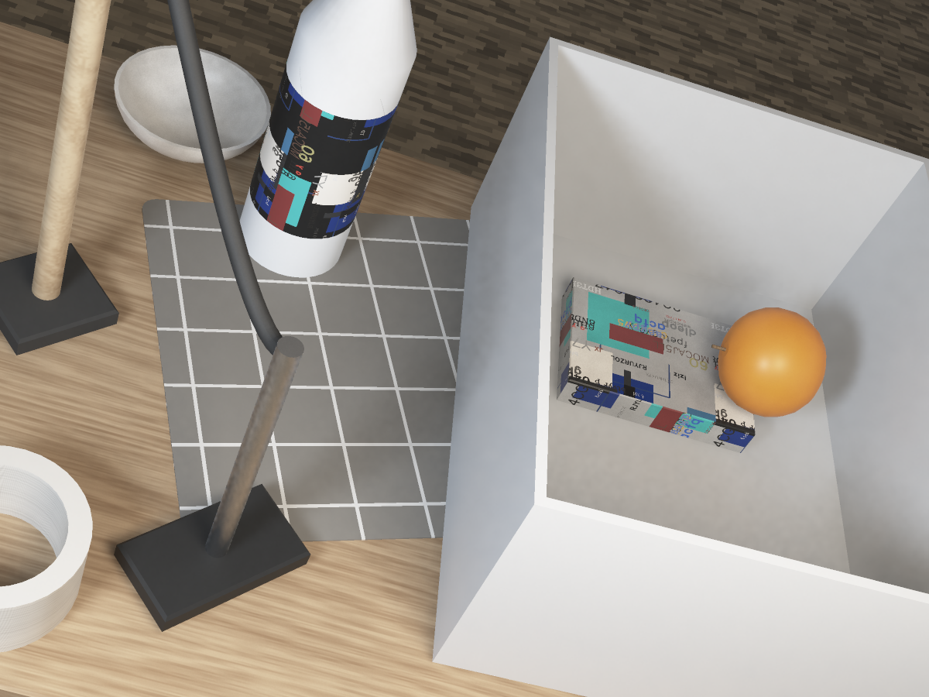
[request] I'd like to know which is nearer the camera: the bowl at column 169, row 108 or the point at column 884, row 2.
[reply] the bowl at column 169, row 108
[request] Has the point at column 747, row 307 got more than 200 cm of space between it and the camera?
[reply] no
[request] Tell me which of the box at column 646, row 365 and the point at column 35, row 8 sits nearer to the lens.
[reply] the box at column 646, row 365
[request] How far is the point at column 255, row 143 from me, looking through this camera in centimeters?
[reply] around 106.7 cm
[request] How far into the scene is the point at column 721, row 646, counting from the camera in centimeters?
[reply] around 79.7 cm
[request] The box at column 646, row 365 from the bowl at column 169, row 108, distance in centimeters?
[reply] around 40.3 cm
[request] From the camera's point of view, which is nearer: the point at column 59, row 221 or the point at column 603, row 87?
[reply] the point at column 59, row 221
